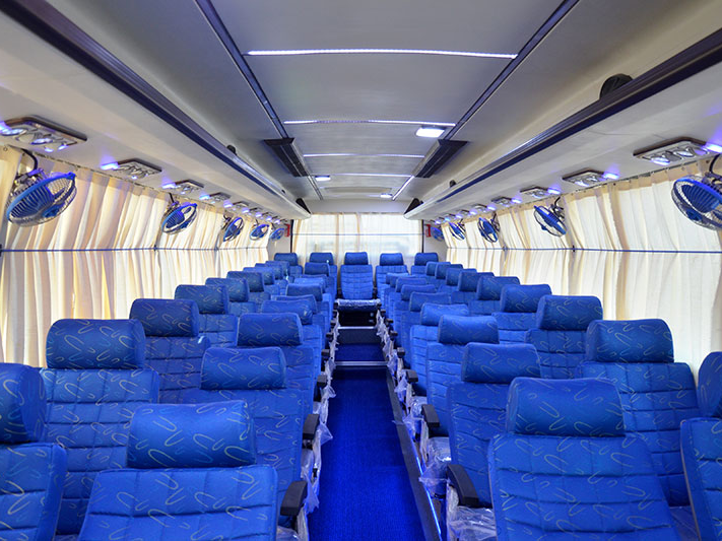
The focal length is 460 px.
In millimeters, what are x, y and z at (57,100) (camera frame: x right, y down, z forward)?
(-1563, -873, 2374)

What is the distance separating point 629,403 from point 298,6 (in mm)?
3250

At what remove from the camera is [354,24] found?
2.88 m

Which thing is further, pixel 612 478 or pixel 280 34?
pixel 280 34

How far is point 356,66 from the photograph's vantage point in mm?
3548

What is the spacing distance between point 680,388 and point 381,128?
12.9ft

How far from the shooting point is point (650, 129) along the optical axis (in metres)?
2.81

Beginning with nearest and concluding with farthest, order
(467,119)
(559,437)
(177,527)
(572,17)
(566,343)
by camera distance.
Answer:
(177,527) < (559,437) < (572,17) < (566,343) < (467,119)

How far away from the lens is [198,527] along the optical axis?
5.63 feet

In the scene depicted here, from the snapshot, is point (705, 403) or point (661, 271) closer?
point (705, 403)

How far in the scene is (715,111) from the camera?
2365 millimetres

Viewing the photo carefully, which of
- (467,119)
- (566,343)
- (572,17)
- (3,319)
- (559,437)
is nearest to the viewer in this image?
(559,437)

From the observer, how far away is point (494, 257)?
10257mm

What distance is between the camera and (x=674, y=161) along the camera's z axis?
134 inches

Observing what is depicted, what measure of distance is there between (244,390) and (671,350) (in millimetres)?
2972

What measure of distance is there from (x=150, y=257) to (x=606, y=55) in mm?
5789

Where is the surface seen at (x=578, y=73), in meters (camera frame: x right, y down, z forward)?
(1.71, -1.55, 3.55)

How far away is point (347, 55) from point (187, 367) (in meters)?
2.81

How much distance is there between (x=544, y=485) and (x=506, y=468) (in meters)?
0.18

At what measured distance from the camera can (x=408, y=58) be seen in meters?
3.38

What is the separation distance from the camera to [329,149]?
664cm

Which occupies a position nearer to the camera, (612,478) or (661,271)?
(612,478)

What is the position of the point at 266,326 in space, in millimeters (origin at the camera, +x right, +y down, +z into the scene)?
(-819, 484, 3968)
